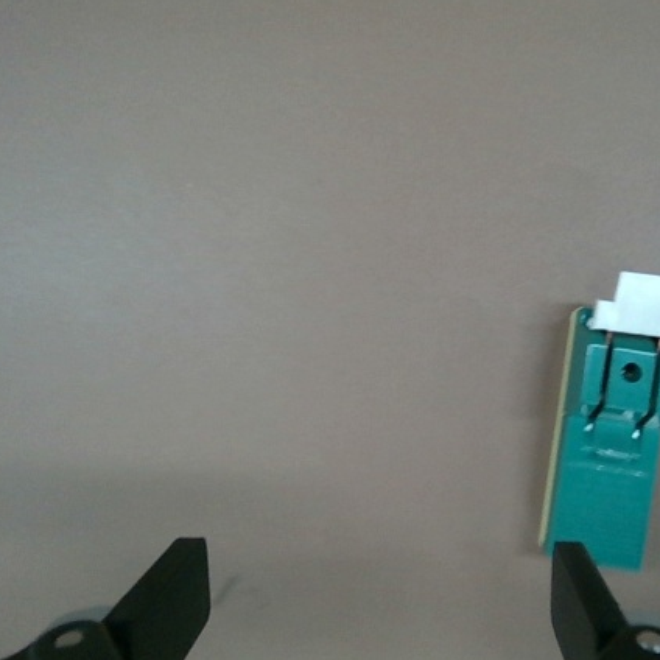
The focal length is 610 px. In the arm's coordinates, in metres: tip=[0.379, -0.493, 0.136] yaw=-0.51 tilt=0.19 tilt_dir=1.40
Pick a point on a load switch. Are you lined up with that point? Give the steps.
Load switch: at (615, 453)
Spot straight below the gripper: (417, 494)
Gap right in the image ≈ 0.093 m
Gap up in the image ≈ 0.022 m
Image right, in the arm's axes = (cos(yaw), sin(yaw)) = (cos(-0.51), sin(-0.51)) = (0.873, -0.488)
Image up, in the arm's axes = (-sin(yaw), cos(yaw)) = (0.488, 0.873)
Move = gap right × image right + gap up × image up = 0.093 × (0.873, -0.488) + 0.022 × (0.488, 0.873) = (0.092, -0.026) m
Target = tip + move = (0.379, -0.493) + (0.092, -0.026) = (0.471, -0.519) m
Length of the move = √(0.092² + (-0.026)²) = 0.096 m
Lined up (within 0.02 m)? 0.096 ≥ 0.02, so no
